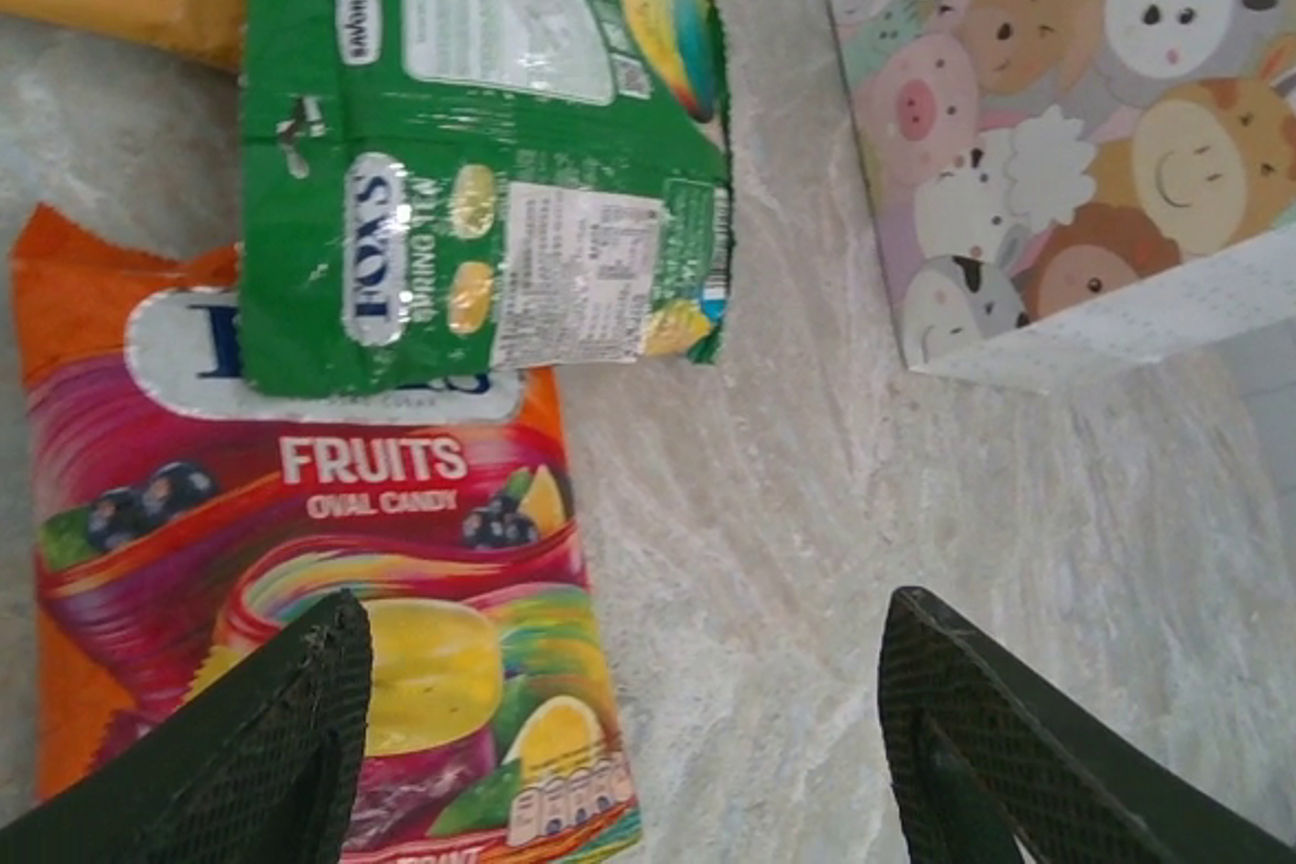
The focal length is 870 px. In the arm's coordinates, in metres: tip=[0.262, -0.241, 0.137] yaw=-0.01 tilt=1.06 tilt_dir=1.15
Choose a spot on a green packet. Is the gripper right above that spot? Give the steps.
Green packet: at (488, 162)
Going straight down, the gripper lands at: (286, 694)
Offset right in the image ≈ 0.016 m
Offset up in the image ≈ 0.119 m
Image right, in the arm's axes = (cos(yaw), sin(yaw)) = (cos(-0.01), sin(-0.01)) = (1.000, -0.010)
Image up, in the arm's axes = (-sin(yaw), cos(yaw)) = (0.010, 1.000)
Move = offset right × image right + offset up × image up = 0.016 × (1.000, -0.010) + 0.119 × (0.010, 1.000) = (0.017, 0.119) m
New position = tip + move = (0.262, -0.241) + (0.017, 0.119) = (0.279, -0.122) m
Length of the move = √(0.017² + 0.119²) = 0.120 m
Lined up (within 0.02 m)? 0.120 ≥ 0.02, so no
